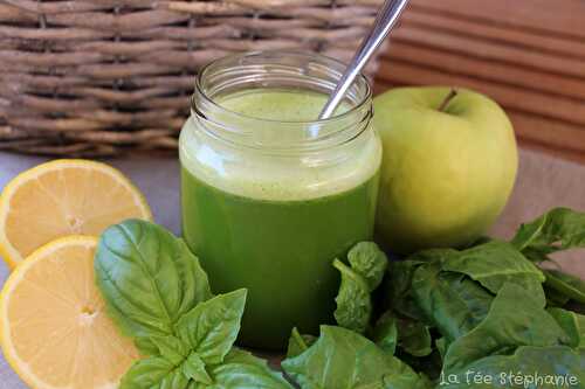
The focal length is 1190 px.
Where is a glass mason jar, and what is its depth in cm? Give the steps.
Pixel: (277, 185)
Endpoints: (275, 51), (280, 348)
Apparent size = sqrt((280 - 275)^2 + (348 - 51)^2) = 297 px
Actual size: about 11.4 cm
Depth = focal length * actual size / apparent size = 1190 * 11.4 / 297 = 45.7 cm
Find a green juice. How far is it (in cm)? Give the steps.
Pixel: (277, 234)
Endpoints: (273, 94), (280, 348)
Apparent size = sqrt((280 - 273)^2 + (348 - 94)^2) = 254 px
Actual size: about 9.9 cm
Depth = focal length * actual size / apparent size = 1190 * 9.9 / 254 = 46.4 cm
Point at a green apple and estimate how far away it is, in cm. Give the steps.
Pixel: (441, 167)
Endpoints: (427, 247), (454, 90)
Apparent size = sqrt((454 - 427)^2 + (247 - 90)^2) = 159 px
Actual size: about 6.8 cm
Depth = focal length * actual size / apparent size = 1190 * 6.8 / 159 = 50.9 cm
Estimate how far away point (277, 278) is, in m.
0.461
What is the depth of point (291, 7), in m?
0.530
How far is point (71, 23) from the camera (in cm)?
50.9
